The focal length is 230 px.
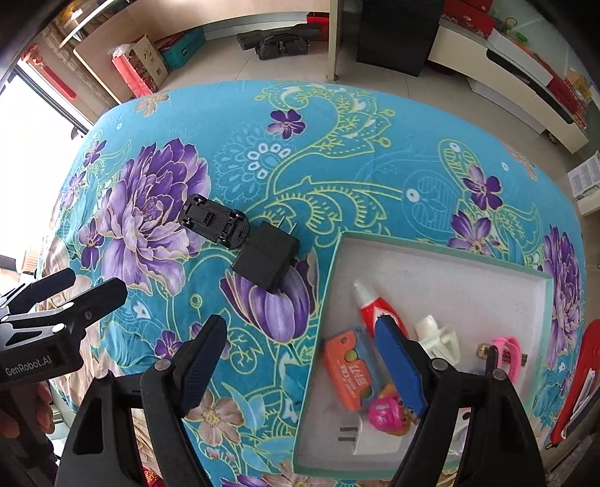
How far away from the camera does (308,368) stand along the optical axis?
0.19 meters

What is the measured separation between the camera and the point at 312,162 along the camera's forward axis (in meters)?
0.22

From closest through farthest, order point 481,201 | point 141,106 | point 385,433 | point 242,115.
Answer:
point 385,433
point 481,201
point 242,115
point 141,106

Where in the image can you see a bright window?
[33, 124]

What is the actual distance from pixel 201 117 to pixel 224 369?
304 mm

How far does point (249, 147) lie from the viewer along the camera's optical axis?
8.97 inches

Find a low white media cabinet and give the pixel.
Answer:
[522, 72]

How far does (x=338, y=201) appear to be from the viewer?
213mm

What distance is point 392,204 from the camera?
20.9 centimetres

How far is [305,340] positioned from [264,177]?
163 millimetres

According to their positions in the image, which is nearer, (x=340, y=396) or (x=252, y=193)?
(x=340, y=396)

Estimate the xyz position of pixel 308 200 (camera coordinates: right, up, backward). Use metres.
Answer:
(0.009, 0.055, -0.216)

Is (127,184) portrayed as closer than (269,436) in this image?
No

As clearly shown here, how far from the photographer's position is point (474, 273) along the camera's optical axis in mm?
189

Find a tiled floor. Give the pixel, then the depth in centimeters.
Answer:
[232, 67], 83.3 centimeters

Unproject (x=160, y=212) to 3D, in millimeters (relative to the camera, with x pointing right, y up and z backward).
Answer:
(-161, 52, -229)

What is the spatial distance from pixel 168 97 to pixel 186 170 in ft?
0.61

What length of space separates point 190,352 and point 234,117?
0.871 ft

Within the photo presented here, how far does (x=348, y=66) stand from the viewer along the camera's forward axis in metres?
0.78

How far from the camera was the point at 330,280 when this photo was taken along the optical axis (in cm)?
18.1
